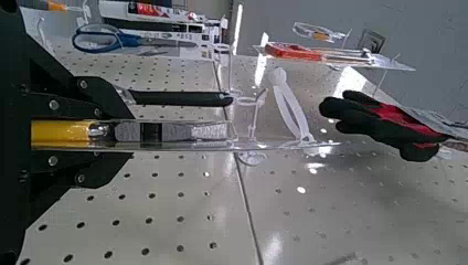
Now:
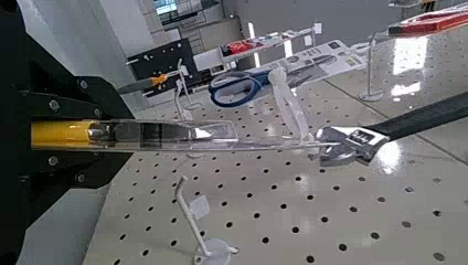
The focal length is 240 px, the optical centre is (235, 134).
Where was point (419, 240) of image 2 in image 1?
[152, 184]
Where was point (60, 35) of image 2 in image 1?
out of view
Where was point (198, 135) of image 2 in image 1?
moved
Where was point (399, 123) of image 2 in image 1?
[152, 94]
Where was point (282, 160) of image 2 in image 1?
hidden
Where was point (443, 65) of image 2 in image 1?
[299, 90]
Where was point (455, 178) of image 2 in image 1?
[215, 158]
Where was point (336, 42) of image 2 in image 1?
[208, 35]
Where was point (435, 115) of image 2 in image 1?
[177, 98]
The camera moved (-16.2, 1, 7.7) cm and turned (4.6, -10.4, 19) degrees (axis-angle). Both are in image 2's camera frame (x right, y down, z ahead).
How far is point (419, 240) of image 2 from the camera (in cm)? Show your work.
Same point in image 1: (152, 184)
Lens distortion: small
Without the rotation = (152, 184) rotated by (-4.6, 10.4, -19) degrees = (220, 219)
Shift in x = 220 - 419 = -199 px
Pixels from centre = 220 - 235 = -15 px
Depth = (focal length × move right - pixels from centre × move ahead) / shift = (240 × (-16.2) - (-15) × 7.7) / (-199) = (-3888 - (-115.5)) / (-199) = -3772.5 / (-199) = 19.0 cm
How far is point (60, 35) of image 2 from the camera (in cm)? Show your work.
Same point in image 1: out of view, so can't triangulate
Estimated depth ≈ 227.4 cm
